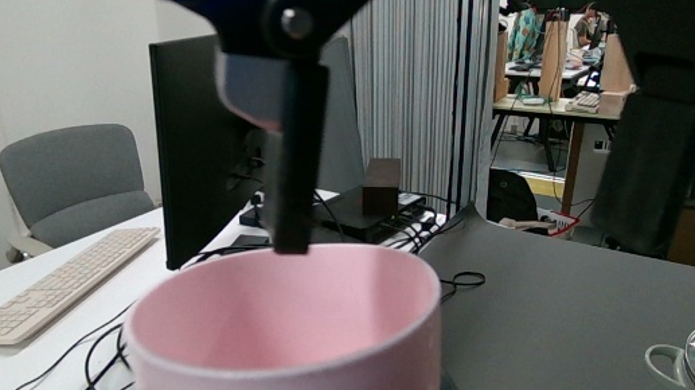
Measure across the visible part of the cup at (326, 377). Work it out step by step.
True size ≈ 6.1 cm
Edge pixels: (136, 377), (438, 377)
Size in pixels = 438 - 136 = 302 px
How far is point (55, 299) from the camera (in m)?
0.938
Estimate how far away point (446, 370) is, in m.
0.137
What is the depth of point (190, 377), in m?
0.090
